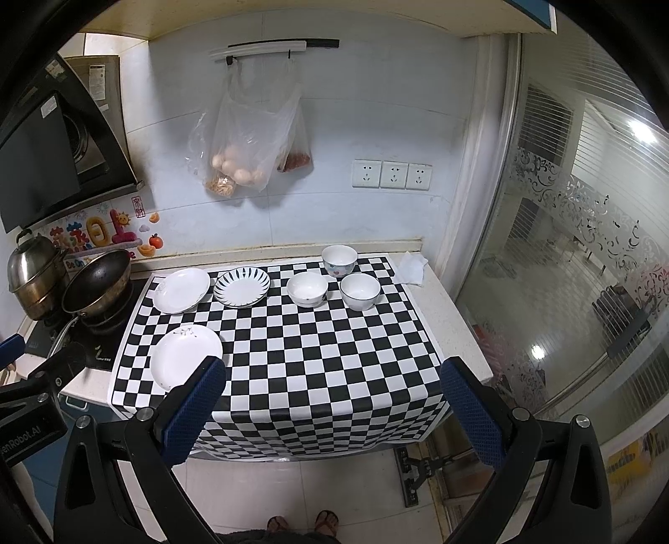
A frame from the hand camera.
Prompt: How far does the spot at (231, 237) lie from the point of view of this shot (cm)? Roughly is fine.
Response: Roughly 83 cm.

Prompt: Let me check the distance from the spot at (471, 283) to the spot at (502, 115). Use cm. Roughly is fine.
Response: Roughly 57 cm.

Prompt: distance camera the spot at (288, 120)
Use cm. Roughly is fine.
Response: Roughly 53 cm.

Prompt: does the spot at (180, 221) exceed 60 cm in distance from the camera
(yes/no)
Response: Yes.

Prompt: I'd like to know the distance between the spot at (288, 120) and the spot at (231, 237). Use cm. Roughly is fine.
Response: Roughly 45 cm.

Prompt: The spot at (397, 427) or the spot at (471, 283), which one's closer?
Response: The spot at (397, 427).

